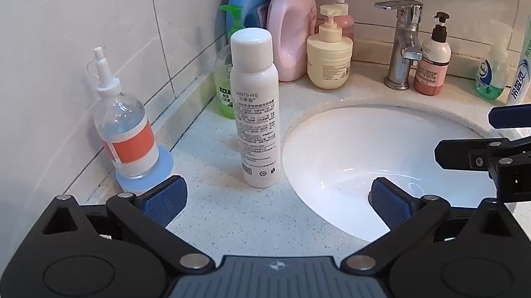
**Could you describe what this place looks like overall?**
It is a washbasin area with a white oval sink set into a pale speckled counter, with a metal faucet at the back. Various bottles and pump dispensers stand around the basin against light tiled walls. Black gripper parts are visible at the bottom and right of the view.

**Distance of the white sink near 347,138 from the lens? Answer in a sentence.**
The camera is separated from the white sink near 347,138 by 432 mm.

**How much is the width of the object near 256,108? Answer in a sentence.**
The estimated width of the object near 256,108 is 45 mm.

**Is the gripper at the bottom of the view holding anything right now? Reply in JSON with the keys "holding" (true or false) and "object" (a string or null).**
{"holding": false, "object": null}

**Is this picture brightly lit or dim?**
Fairly brightly lit

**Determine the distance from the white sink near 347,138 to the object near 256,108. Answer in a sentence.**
The Euclidean distance from the white sink near 347,138 to the object near 256,108 measures 204 mm.

